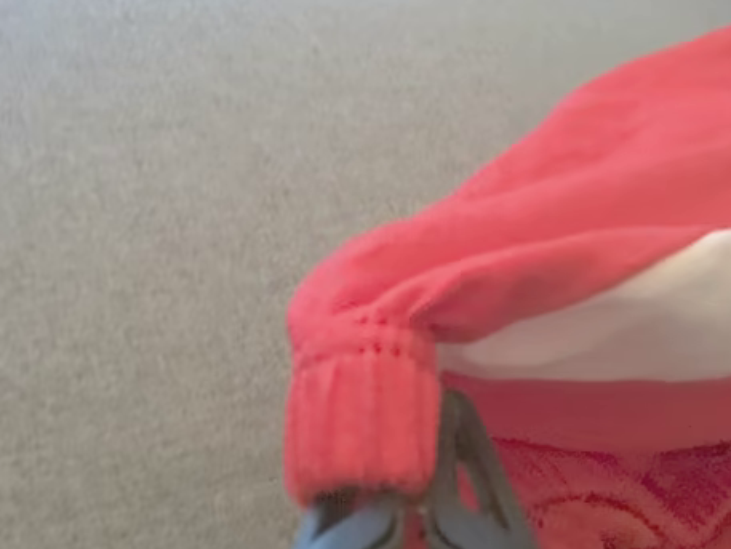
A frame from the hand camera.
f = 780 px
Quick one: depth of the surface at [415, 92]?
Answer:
about 30.6 cm
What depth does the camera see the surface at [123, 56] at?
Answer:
about 27.4 cm
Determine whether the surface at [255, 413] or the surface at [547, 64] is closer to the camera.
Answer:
the surface at [255, 413]
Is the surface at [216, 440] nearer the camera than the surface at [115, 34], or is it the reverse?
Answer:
the surface at [216, 440]
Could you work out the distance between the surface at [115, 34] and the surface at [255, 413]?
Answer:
about 16.1 cm
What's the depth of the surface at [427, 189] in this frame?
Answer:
about 26.4 cm
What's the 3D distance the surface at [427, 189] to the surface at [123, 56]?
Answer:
about 11.2 cm
